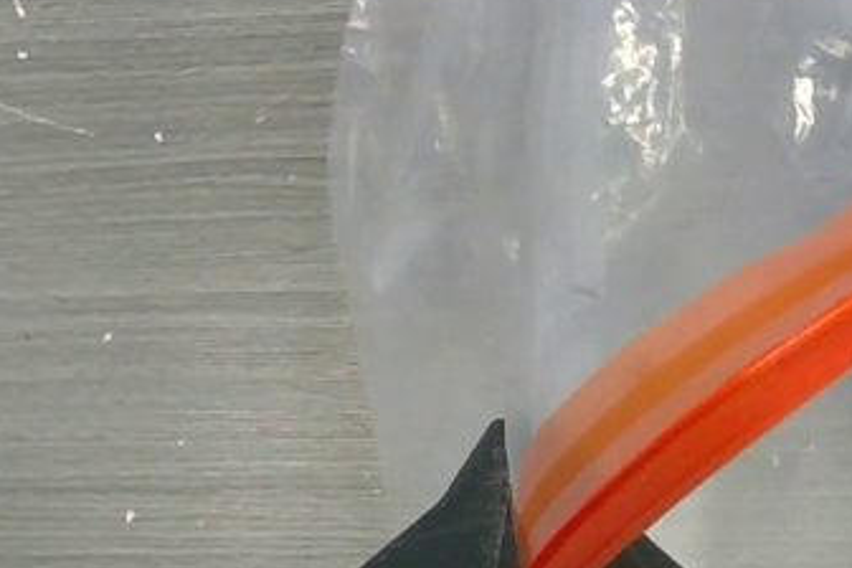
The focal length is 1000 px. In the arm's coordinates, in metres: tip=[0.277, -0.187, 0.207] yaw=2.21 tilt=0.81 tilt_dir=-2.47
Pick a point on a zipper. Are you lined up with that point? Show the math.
Zipper: at (587, 490)
Going straight down, the gripper lands at: (553, 341)
Offset right in the image ≈ 0.009 m
Offset up in the image ≈ 0.003 m
Image right, in the arm's axes = (cos(yaw), sin(yaw)) = (cos(2.21), sin(2.21)) = (-0.597, 0.803)
Image up, in the arm's axes = (-sin(yaw), cos(yaw)) = (-0.803, -0.597)
Move = offset right × image right + offset up × image up = 0.009 × (-0.597, 0.803) + 0.003 × (-0.803, -0.597) = (-0.008, 0.005) m
Target = tip + move = (0.277, -0.187) + (-0.008, 0.005) = (0.269, -0.182) m
Distance to move = √((-0.008)² + 0.005²) = 0.009 m
Lined up (within 0.02 m)? 0.009 < 0.02, so yes
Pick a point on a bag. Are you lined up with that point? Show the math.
Bag: at (830, 62)
Going straight down, the gripper lands at: (553, 341)
Offset right in the image ≈ 0.091 m
Offset up in the image ≈ 0.093 m
Image right, in the arm's axes = (cos(yaw), sin(yaw)) = (cos(2.21), sin(2.21)) = (-0.597, 0.803)
Image up, in the arm's axes = (-sin(yaw), cos(yaw)) = (-0.803, -0.597)
Move = offset right × image right + offset up × image up = 0.091 × (-0.597, 0.803) + 0.093 × (-0.803, -0.597) = (-0.129, 0.018) m
Target = tip + move = (0.277, -0.187) + (-0.129, 0.018) = (0.148, -0.169) m
Distance to move = √((-0.129)² + 0.018²) = 0.130 m
Lined up (within 0.02 m)? 0.130 ≥ 0.02, so no
